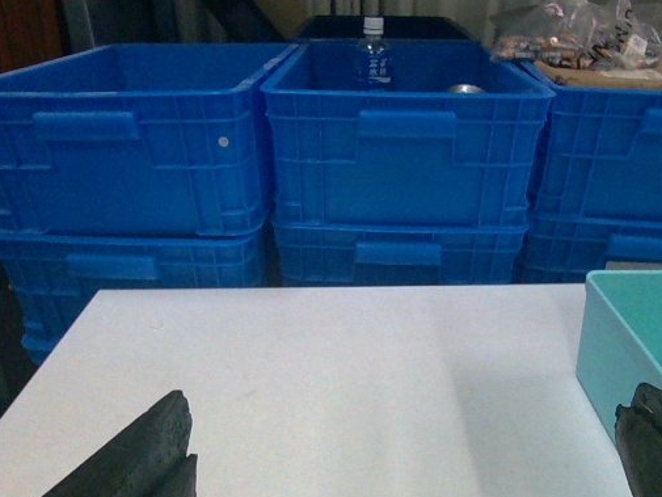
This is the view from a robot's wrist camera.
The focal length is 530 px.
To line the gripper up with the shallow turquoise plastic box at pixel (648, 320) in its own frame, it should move 24.1cm right and 19.8cm down.
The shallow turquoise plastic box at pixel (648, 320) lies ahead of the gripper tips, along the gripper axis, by 30.2cm.
